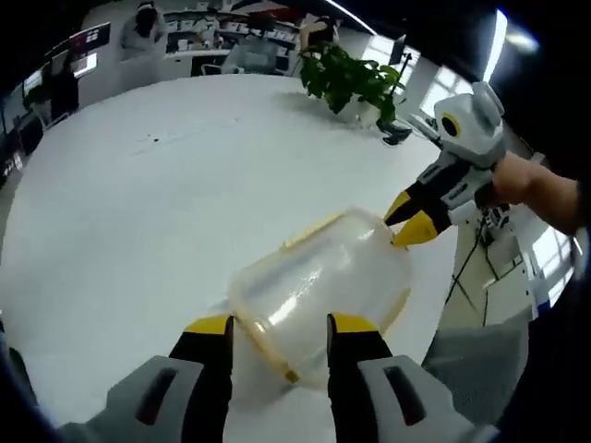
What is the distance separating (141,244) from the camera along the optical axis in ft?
0.605

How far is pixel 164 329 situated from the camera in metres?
0.142

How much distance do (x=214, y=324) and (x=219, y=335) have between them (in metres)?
0.011

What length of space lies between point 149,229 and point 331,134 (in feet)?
1.567

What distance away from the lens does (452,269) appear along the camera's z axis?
0.980 ft

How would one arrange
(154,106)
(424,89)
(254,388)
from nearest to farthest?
(254,388) → (154,106) → (424,89)

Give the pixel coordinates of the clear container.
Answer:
(318, 293)

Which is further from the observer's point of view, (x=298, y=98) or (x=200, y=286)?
(x=298, y=98)

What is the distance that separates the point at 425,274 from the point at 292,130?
42.0cm

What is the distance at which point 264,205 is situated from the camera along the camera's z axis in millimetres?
269

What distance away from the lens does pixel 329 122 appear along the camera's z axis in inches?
21.15

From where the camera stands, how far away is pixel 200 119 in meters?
0.380

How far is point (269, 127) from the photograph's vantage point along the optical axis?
415mm

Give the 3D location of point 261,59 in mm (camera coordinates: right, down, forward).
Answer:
(-340, -1993, 1730)

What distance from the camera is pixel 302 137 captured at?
42.4cm

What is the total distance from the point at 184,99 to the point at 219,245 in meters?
0.529

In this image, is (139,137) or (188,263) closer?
(188,263)

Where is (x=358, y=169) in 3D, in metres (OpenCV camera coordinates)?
(0.152, -0.121, 0.403)
